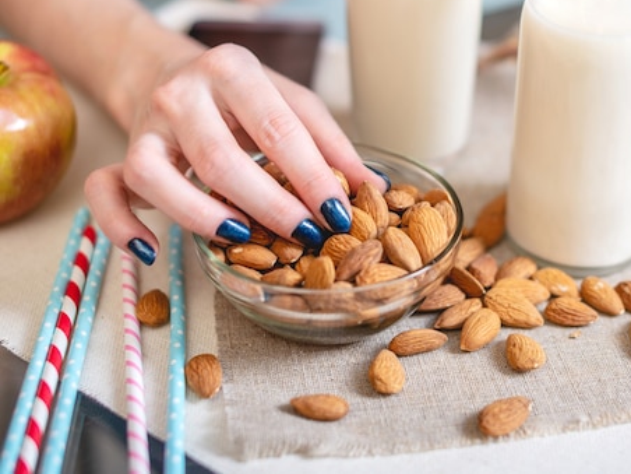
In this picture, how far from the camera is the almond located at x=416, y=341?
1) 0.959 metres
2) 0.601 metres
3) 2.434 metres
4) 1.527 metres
2
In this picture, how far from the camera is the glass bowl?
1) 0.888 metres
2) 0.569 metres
2
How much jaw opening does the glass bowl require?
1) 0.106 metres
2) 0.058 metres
1
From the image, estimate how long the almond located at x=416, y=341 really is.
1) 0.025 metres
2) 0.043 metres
1
